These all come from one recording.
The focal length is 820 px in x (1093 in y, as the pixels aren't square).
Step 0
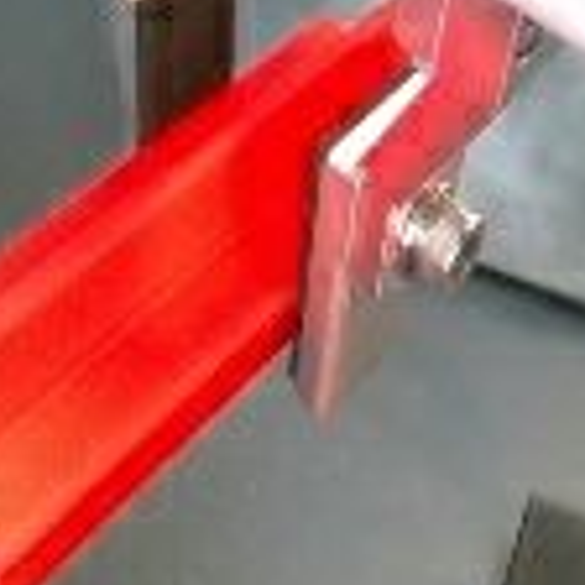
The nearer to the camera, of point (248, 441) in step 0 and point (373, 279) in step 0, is point (373, 279) in step 0.
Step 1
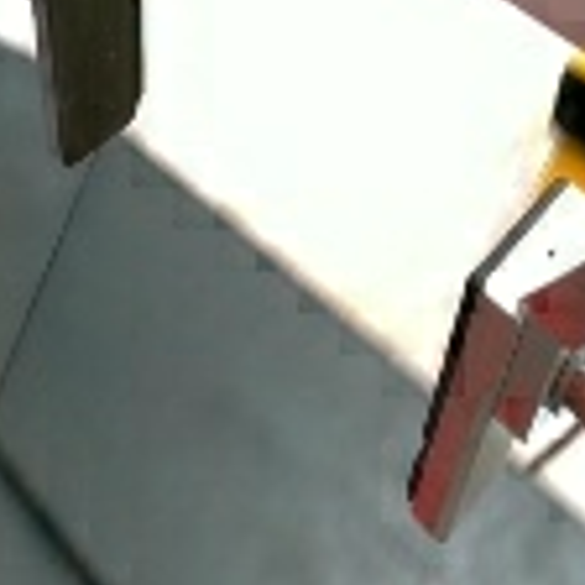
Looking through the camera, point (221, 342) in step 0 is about 12.7 centimeters away.
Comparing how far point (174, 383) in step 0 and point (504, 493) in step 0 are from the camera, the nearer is point (174, 383) in step 0.
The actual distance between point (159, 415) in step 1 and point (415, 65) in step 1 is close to 25.9 centimeters.
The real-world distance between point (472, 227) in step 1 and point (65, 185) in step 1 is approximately 28.2 centimeters.
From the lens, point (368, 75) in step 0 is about 15.3 centimeters away.
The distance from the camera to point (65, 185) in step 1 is 58.1 centimeters.
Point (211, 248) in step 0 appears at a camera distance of 13.1 centimeters.
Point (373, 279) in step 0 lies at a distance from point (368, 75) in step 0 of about 3.6 centimeters.
